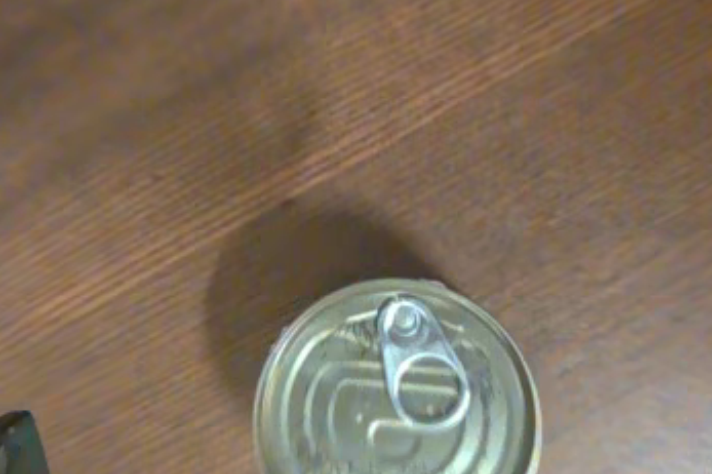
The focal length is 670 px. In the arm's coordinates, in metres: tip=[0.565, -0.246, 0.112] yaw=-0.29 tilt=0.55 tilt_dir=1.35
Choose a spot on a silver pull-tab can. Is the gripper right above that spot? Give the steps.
Silver pull-tab can: pixel (399, 419)
Where the gripper would land: (400, 364)
Gap right in the picture: about -0.001 m
Gap up in the picture: about -0.016 m
Picture right, in the arm's axes = (cos(yaw), sin(yaw)) = (cos(-0.29), sin(-0.29)) = (0.958, -0.286)
Picture up, in the arm's axes = (-sin(yaw), cos(yaw)) = (0.286, 0.958)
Move = gap right * picture right + gap up * picture up = -0.001 * (0.958, -0.286) + (-0.016) * (0.286, 0.958) = (-0.006, -0.015) m
Target = tip + move = (0.565, -0.246) + (-0.006, -0.015) = (0.559, -0.261) m
Distance to move = sqrt((-0.006)^2 + (-0.015)^2) = 0.016 m
Lined up (within 0.02 m)? 0.016 < 0.02, so yes
